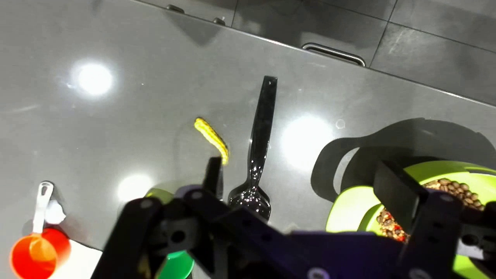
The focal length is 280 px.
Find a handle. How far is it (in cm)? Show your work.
Pixel: (264, 114)
Edges: (251, 189), (270, 76)
Size in pixels = √((270 - 251)² + (189 - 76)²) = 115 px
Actual size ≈ 15.2 cm
Depth = focal length × actual size / size in pixels = 280 × 15.2 / 115 = 37.0 cm
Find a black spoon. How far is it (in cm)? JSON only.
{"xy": [248, 196], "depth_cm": 39.1}
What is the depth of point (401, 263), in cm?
7.3
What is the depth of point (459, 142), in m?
0.350
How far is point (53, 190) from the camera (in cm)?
41.9
